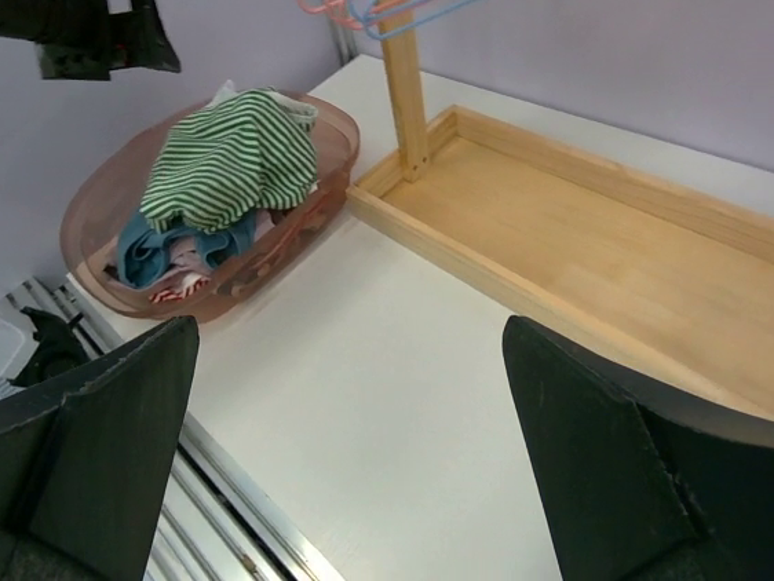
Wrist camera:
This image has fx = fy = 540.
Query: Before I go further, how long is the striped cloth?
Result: About 21.4 centimetres.
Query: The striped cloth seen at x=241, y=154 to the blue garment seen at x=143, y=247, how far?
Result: About 19.4 centimetres.
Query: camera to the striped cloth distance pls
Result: About 64.5 centimetres.
